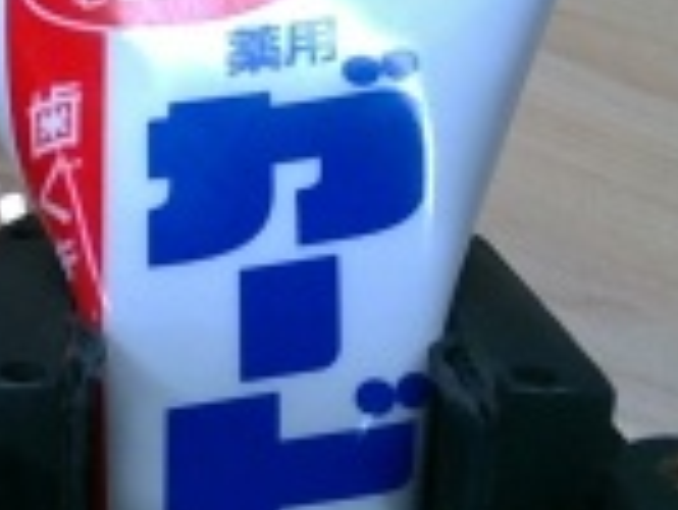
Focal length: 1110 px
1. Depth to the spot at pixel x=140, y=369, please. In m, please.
0.081
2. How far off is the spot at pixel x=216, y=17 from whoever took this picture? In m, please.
0.076
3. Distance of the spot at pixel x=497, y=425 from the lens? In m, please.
0.078
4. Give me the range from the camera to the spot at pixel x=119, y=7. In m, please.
0.075
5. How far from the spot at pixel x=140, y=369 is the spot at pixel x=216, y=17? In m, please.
0.026
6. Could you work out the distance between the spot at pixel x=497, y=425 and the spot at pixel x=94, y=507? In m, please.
0.030
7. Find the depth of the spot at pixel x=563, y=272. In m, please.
0.247
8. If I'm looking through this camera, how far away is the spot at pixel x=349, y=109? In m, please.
0.080
